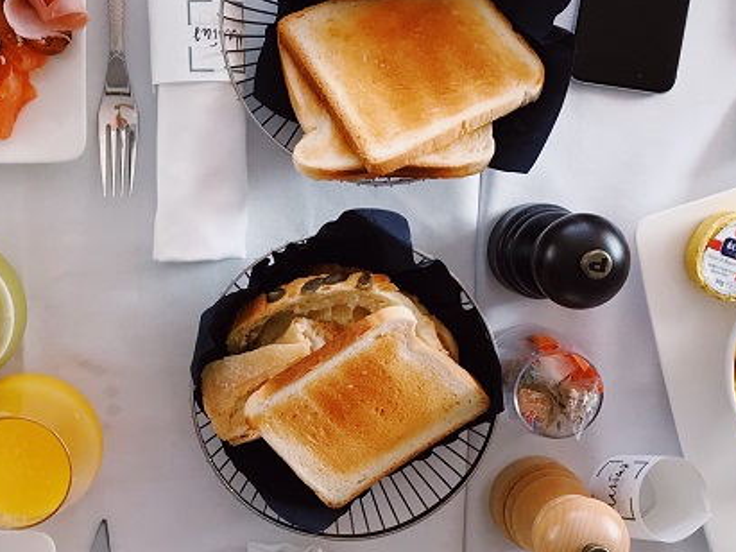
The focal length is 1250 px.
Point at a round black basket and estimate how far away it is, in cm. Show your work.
Pixel: (389, 490)
Edge pixels: (249, 508), (493, 350)
Apparent size = √((493 - 249)² + (508 - 350)²) = 291 px
Actual size ≈ 16.6 cm
Depth = focal length × actual size / apparent size = 1250 × 16.6 / 291 = 71.3 cm
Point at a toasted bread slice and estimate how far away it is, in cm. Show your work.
Pixel: (364, 405)
Edge pixels: (269, 443), (461, 368)
Apparent size = √((461 - 269)² + (443 - 368)²) = 206 px
Actual size ≈ 11.0 cm
Depth = focal length × actual size / apparent size = 1250 × 11.0 / 206 = 66.7 cm
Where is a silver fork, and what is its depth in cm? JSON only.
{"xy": [119, 74], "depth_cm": 69.4}
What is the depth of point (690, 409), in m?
0.732
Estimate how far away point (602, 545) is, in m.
0.645
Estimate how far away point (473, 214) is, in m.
0.723
